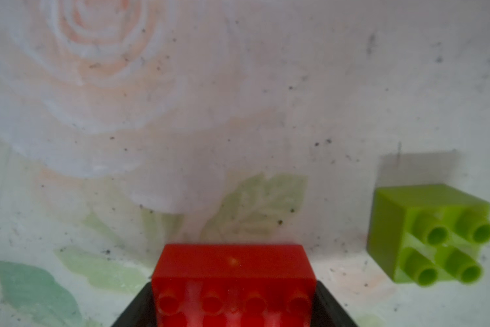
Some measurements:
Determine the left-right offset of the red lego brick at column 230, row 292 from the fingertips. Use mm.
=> 2 mm left
